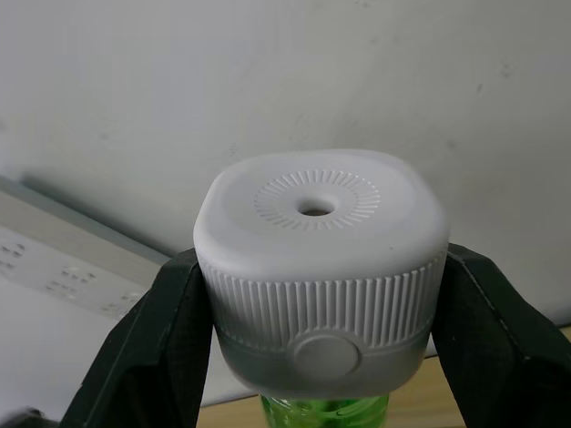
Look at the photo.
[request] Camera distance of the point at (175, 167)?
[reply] roughly 206 millimetres
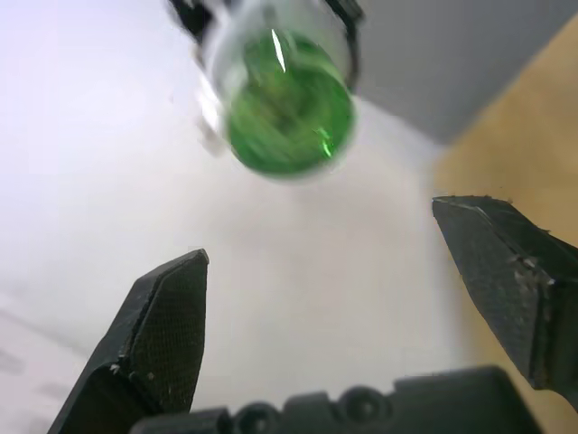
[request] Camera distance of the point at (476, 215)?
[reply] roughly 81 millimetres
